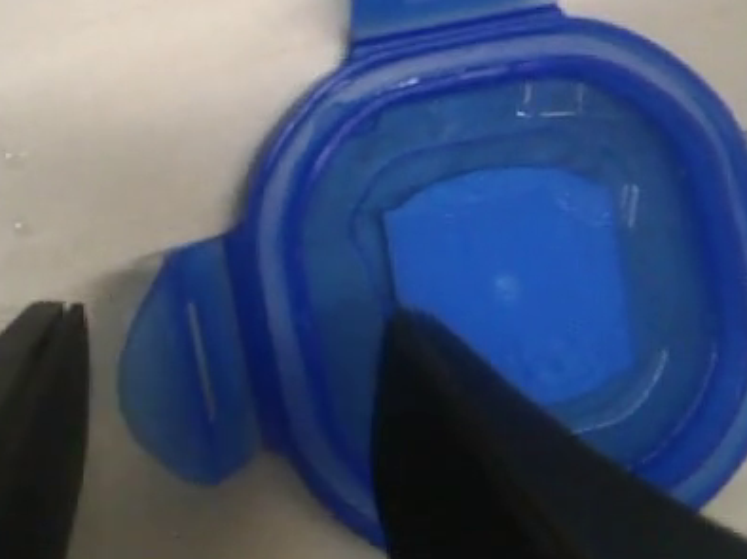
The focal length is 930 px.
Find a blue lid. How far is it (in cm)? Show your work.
Pixel: (510, 169)
Endpoints: (284, 120), (730, 473)
Size in pixels = √((730 - 284)² + (473 - 120)²) = 569 px
Actual size ≈ 8.8 cm
Distance = focal length · actual size / size in pixels = 930 · 8.8 / 569 = 14.4 cm
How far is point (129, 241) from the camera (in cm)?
14.3
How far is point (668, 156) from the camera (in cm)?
15.0
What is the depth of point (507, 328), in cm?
14.8
